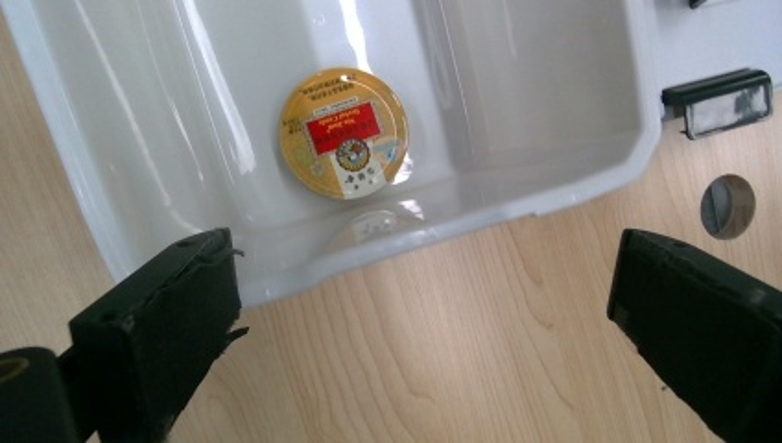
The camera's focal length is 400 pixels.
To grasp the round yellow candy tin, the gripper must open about 6.7 cm.
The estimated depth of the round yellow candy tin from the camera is 21.3 cm.
